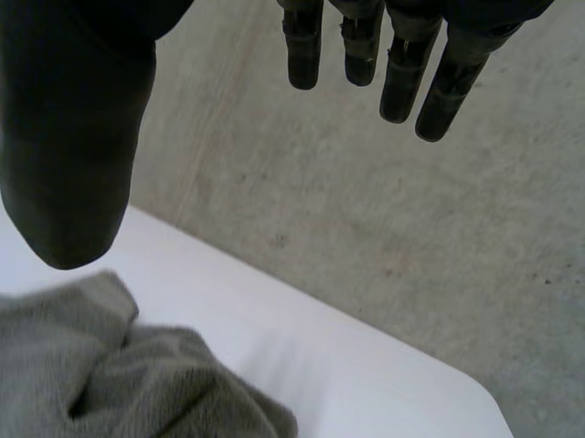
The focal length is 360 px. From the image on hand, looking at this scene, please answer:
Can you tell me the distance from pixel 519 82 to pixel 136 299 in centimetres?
65.5

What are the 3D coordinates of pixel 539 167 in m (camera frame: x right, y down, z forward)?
(0.394, -0.077, 0.561)

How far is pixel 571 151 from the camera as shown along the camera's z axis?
0.55 m

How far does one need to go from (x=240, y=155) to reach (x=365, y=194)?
23.7 cm

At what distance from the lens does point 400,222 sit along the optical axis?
62.3 cm

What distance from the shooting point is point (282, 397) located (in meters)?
0.45

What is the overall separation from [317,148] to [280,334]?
0.32 m

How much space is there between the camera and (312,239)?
0.66m

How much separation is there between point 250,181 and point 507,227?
44.6 cm

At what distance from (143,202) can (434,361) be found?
24.81 inches

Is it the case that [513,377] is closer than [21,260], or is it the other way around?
[21,260]

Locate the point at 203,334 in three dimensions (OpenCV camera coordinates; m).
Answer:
(-0.118, 0.162, 0.492)

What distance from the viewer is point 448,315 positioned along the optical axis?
2.075 ft

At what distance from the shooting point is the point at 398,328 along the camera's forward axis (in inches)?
25.84

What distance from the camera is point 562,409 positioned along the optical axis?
617 mm

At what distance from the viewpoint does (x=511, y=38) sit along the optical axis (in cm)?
54.1

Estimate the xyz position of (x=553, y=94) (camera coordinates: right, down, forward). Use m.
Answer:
(0.400, -0.185, 0.540)

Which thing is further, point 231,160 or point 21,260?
point 231,160

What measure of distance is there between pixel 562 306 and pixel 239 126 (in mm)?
631

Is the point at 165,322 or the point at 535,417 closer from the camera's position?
the point at 165,322

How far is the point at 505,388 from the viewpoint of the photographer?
0.63 metres
